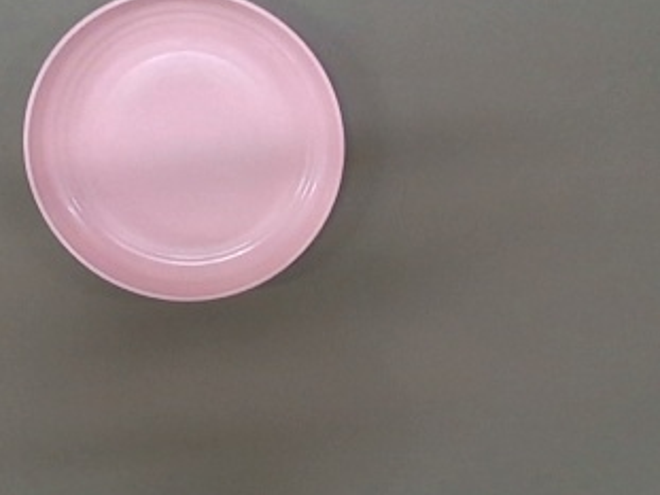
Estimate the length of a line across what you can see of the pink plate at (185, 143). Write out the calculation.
True size ~ 19.9 cm
Opposite edges: (24, 144), (344, 144)
Size in the image = 344 - 24 = 320 px
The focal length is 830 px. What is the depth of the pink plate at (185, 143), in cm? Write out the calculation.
Depth = focal length * true size / size in the image = 830 * 19.9 / 320 = 51.6 cm
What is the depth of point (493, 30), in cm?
51.6
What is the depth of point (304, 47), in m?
0.491
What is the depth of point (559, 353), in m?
0.582
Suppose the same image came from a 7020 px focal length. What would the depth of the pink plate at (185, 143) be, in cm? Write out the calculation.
Depth = focal length * true size / size in the image = 7020 * 19.9 / 320 = 436.6 cm
